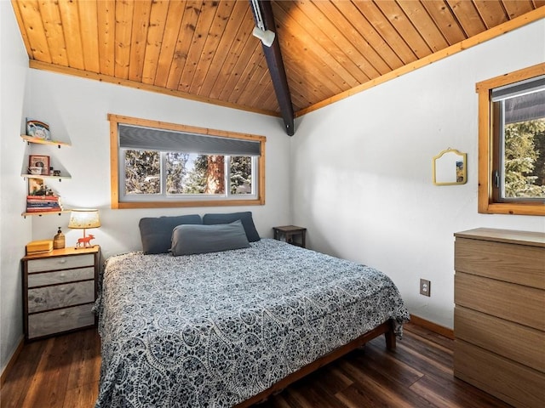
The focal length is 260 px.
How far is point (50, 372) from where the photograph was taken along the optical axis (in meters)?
1.71

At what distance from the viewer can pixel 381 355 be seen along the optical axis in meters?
1.90

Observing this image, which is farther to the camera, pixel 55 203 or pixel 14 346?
pixel 55 203

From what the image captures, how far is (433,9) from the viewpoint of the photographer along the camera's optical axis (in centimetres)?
191

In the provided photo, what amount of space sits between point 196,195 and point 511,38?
3.24 meters

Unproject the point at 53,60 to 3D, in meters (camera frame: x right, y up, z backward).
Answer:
(-2.06, 1.35, -2.40)

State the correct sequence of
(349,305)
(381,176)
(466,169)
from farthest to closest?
(381,176), (466,169), (349,305)

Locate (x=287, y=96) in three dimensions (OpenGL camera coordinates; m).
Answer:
(0.20, 1.41, -3.35)

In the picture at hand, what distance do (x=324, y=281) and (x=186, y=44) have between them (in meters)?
2.56

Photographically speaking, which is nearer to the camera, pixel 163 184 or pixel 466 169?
pixel 466 169

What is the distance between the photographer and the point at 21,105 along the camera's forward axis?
2127 millimetres

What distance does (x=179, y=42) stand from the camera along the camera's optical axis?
2.49 metres

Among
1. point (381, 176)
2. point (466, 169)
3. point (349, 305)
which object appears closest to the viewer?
point (349, 305)

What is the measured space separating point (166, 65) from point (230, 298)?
8.21 feet

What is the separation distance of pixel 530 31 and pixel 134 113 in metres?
3.45

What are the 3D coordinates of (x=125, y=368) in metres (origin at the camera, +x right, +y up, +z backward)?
(-0.59, -0.66, -1.02)

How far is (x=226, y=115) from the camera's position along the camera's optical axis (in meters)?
3.42

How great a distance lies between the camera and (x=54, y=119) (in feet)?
8.02

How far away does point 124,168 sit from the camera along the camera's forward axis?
2.85 meters

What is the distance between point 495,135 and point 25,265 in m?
3.80

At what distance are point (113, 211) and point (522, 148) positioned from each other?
3.65 m

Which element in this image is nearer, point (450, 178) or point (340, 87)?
point (450, 178)

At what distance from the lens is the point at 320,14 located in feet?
7.38
